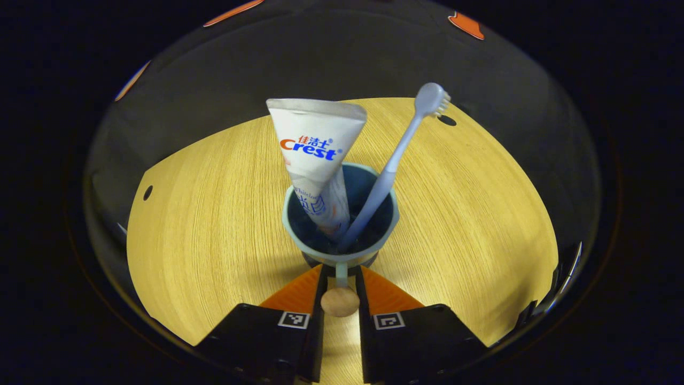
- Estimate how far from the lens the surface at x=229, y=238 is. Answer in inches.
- The distance between the lens and the surface at x=229, y=238 is 9.2 in.
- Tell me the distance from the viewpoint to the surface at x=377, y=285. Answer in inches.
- In this image, the depth of the surface at x=377, y=285 is roughly 4.2 in.
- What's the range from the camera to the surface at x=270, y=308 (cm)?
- The z-distance from the camera to the surface at x=270, y=308 is 7.4 cm.
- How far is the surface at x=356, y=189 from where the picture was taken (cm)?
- The z-distance from the camera to the surface at x=356, y=189 is 16.4 cm.
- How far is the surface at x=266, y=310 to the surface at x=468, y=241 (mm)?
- The distance from the surface at x=266, y=310 to the surface at x=468, y=241 is 290 mm.
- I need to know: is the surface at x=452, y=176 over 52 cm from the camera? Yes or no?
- No.
